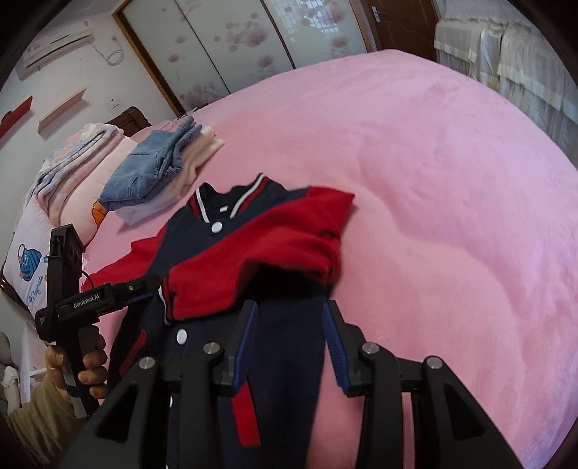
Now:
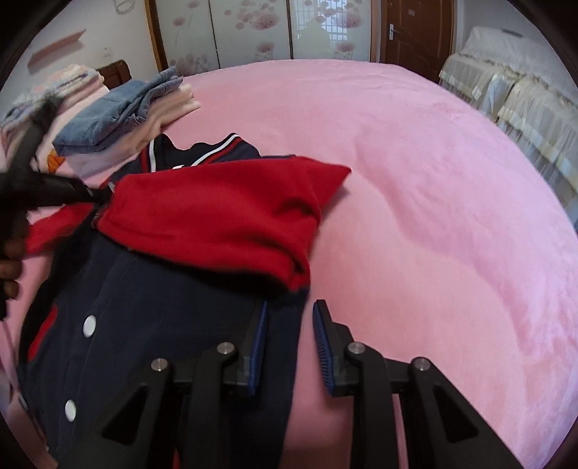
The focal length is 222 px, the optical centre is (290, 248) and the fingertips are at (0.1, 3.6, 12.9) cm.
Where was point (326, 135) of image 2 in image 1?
[334, 156]
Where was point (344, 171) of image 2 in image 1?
[351, 196]
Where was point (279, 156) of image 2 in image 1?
[301, 191]
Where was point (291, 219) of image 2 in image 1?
[317, 247]
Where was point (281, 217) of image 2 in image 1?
[310, 248]
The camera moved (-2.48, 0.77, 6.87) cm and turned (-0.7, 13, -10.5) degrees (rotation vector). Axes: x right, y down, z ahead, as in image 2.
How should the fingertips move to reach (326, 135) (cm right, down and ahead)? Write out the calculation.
Match in image 1: (334, 156)
Lens distortion: too large to triangulate
Depth by eye ≈ 25.3 cm
Right of the camera ≈ 4.5 cm
Down from the camera ≈ -14.3 cm
Offset = (right, down, depth) − fingertips = (4.5, -14.3, 25.3) − (0.1, 3.6, 12.9) = (4.4, -17.9, 12.4) cm
Is that point where the fingertips would close? no
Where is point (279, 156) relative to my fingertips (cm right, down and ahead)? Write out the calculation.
Match in image 1: (301, 191)
Lens distortion: too large to triangulate
Depth by eye ≈ 19.9 cm
Right of the camera ≈ -1.1 cm
Down from the camera ≈ -8.8 cm
Offset = (right, down, depth) − fingertips = (-1.1, -8.8, 19.9) − (0.1, 3.6, 12.9) = (-1.2, -12.4, 7.0) cm
Is that point where the fingertips would close? no
